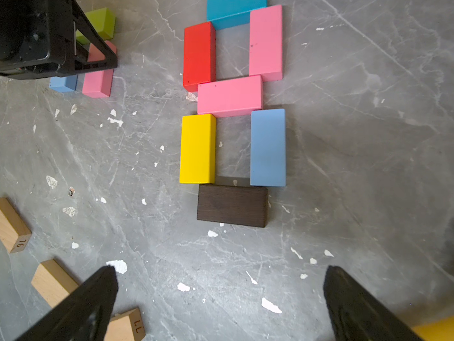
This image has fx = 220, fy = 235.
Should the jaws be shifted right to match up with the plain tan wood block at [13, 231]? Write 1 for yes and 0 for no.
0
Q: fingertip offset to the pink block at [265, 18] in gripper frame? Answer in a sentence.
The pink block at [265, 18] is 1.7 inches right, 4.0 inches up and 6.5 inches forward.
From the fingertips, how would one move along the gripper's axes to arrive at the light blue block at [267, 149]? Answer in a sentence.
Head 1.6 inches right, 0.4 inches up and 3.9 inches forward.
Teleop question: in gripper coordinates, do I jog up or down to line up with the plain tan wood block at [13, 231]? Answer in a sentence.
In the gripper's frame, the vertical direction toward the plain tan wood block at [13, 231] is down.
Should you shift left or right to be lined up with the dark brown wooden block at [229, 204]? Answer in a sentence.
That's right.
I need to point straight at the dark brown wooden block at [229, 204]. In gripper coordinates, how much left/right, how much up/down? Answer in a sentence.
To line the gripper up with the dark brown wooden block at [229, 204] in its own frame, it should move 0.4 inches right and 1.2 inches down.
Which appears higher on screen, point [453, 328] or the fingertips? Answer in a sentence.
The fingertips are higher in the photo.
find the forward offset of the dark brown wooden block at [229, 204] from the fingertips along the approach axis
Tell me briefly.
3.3 inches along the approach axis.
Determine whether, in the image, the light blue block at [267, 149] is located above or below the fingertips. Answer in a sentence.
In the image, the light blue block at [267, 149] is above the fingertips.
